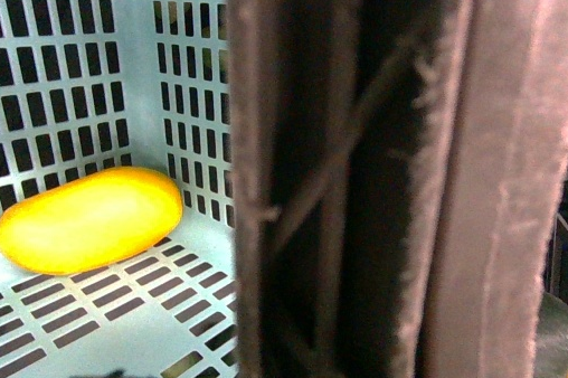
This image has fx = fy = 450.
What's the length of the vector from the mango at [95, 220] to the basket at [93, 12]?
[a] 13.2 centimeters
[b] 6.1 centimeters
a

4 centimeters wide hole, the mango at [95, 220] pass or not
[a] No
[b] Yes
a

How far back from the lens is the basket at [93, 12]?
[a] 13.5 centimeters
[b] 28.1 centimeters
b

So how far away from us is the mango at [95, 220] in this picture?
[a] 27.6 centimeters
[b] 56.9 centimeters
a

